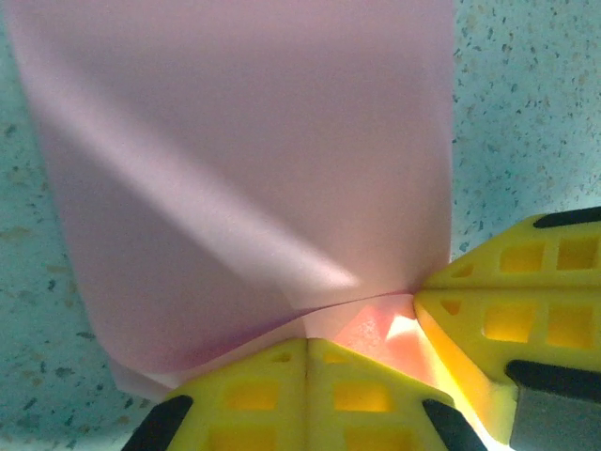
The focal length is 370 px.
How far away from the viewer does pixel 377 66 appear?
0.301 feet

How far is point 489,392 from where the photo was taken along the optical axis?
7.4cm

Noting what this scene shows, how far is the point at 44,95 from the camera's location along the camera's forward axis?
0.060m

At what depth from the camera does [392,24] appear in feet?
0.301

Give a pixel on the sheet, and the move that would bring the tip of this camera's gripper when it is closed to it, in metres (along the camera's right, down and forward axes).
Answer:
(254,160), offset (-0.011, -0.048, -0.013)

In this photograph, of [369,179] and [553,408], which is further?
[369,179]

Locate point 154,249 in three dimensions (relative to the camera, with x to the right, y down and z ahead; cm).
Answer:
(-2.9, 0.5, 7.3)

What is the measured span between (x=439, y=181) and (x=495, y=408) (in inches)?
2.37

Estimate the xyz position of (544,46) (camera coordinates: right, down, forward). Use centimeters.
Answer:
(8.3, -6.1, 12.3)

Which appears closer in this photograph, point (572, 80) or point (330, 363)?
point (330, 363)

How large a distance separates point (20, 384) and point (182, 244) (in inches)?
1.47

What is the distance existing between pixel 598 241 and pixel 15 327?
0.122m

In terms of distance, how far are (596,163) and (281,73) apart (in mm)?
149

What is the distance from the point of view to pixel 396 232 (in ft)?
0.336

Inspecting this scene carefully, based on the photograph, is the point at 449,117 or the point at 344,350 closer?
the point at 344,350

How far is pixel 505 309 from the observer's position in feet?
0.280

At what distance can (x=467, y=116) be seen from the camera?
0.361 feet

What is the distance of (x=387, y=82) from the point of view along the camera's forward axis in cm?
9.4
